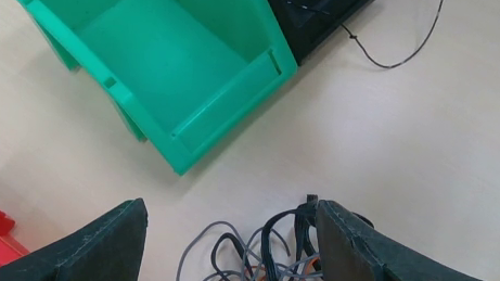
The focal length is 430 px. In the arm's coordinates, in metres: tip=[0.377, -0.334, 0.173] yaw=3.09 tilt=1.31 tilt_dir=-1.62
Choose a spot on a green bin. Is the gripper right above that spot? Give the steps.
Green bin: pixel (133, 3)
Where the gripper would land: (246, 274)
Gap right in the picture ≈ -0.097 m
Gap up in the picture ≈ 0.234 m
Picture right, in the arm's axes = (cos(yaw), sin(yaw)) = (cos(3.09), sin(3.09)) = (-0.999, 0.052)
Picture up, in the arm's axes = (-sin(yaw), cos(yaw)) = (-0.052, -0.999)
Move = gap right × picture right + gap up × picture up = -0.097 × (-0.999, 0.052) + 0.234 × (-0.052, -0.999) = (0.085, -0.239) m
Target = tip + move = (0.377, -0.334) + (0.085, -0.239) = (0.462, -0.573) m
Distance to move = √(0.085² + (-0.239)²) = 0.254 m
Lined up (within 0.02 m)? 0.254 ≥ 0.02, so no
